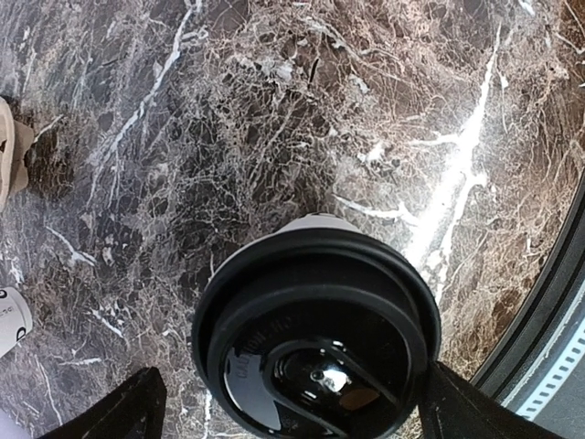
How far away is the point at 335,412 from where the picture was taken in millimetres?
93

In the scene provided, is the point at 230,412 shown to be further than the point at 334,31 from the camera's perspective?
No

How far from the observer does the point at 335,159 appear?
19.9 cm

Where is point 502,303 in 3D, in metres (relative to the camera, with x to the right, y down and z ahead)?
(0.172, 0.065, 0.201)

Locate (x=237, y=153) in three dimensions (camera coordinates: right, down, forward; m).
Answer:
(-0.032, -0.045, 0.207)

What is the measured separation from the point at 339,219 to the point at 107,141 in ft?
0.62

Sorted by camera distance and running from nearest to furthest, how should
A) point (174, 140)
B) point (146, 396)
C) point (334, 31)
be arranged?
point (146, 396), point (334, 31), point (174, 140)

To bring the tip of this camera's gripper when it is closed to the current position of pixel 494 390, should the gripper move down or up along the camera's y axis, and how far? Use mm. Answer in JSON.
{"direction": "down", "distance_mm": 103}

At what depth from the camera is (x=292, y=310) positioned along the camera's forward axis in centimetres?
8.4

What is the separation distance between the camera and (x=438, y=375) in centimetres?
8.0

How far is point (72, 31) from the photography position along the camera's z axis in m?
0.20

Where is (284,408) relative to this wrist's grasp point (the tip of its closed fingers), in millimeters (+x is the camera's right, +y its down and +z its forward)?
(-2, 9, 0)

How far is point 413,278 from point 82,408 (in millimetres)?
422

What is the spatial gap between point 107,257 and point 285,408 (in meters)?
0.21

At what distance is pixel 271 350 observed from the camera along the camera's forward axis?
0.283ft

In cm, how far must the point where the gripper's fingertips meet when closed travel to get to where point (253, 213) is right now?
13.6

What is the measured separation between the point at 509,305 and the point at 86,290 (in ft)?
1.21

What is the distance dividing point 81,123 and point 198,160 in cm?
11.8

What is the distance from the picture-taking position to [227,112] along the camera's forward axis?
0.20 meters

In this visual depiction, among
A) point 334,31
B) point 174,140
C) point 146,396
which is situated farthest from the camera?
point 174,140

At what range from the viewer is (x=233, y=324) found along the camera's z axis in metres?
0.08

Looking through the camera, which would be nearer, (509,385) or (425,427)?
(425,427)

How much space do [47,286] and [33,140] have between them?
0.15 m

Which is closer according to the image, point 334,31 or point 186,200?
point 334,31

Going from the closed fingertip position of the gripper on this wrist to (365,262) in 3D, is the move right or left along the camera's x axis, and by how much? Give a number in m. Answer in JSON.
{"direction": "right", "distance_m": 0.021}

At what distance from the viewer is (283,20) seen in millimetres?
185

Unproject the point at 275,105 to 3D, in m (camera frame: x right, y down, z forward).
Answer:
(-0.006, -0.076, 0.197)
